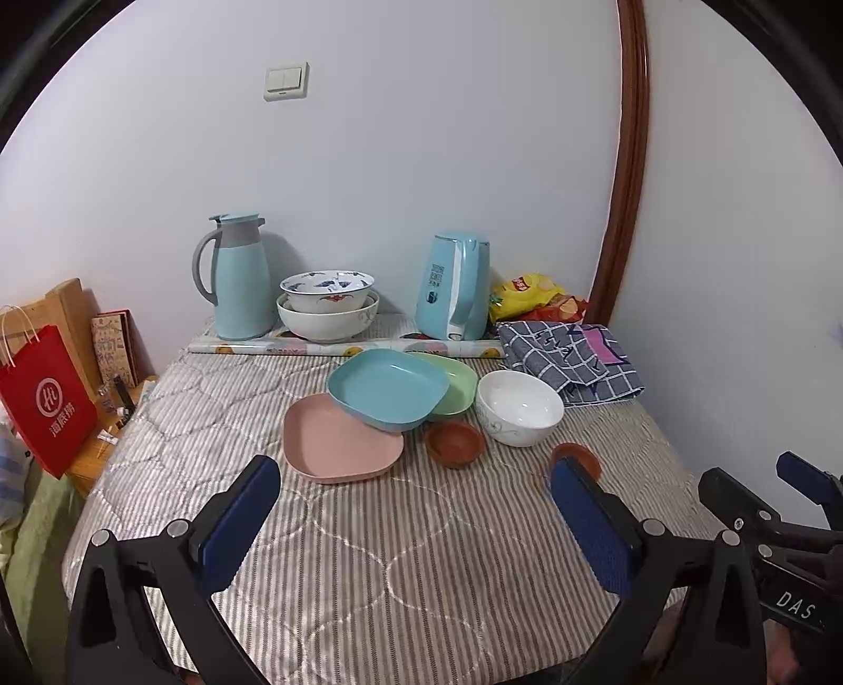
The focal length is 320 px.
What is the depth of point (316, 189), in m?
0.57
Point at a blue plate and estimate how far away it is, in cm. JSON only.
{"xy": [390, 389], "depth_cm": 43.7}
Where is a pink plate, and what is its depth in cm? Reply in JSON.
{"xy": [329, 446], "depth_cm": 38.4}
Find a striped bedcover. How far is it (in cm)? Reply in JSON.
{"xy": [428, 574], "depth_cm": 26.3}
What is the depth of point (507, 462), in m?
0.39
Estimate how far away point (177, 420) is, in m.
0.38
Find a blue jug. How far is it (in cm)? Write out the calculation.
Pixel: (452, 310)
Edges: (421, 283), (489, 289)
Size in pixels = sqrt((489 - 421)^2 + (289 - 283)^2) = 68 px
Real size: about 13.1 cm
Depth = focal length * real size / size in pixels = 320 * 13.1 / 68 = 61.6 cm
